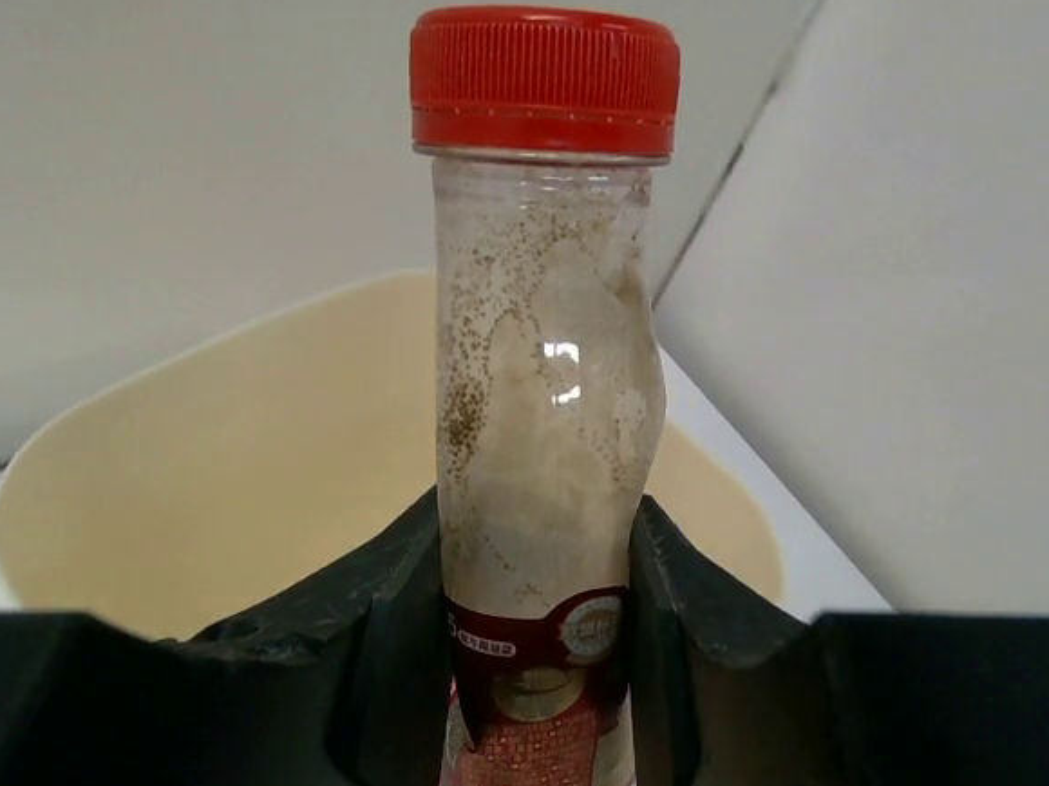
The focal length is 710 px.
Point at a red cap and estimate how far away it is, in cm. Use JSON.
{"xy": [503, 78], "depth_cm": 8.9}
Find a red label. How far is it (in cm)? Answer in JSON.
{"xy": [539, 761], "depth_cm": 12.5}
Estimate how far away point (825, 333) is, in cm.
63.3
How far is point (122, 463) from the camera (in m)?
0.227
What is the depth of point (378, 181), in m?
0.454
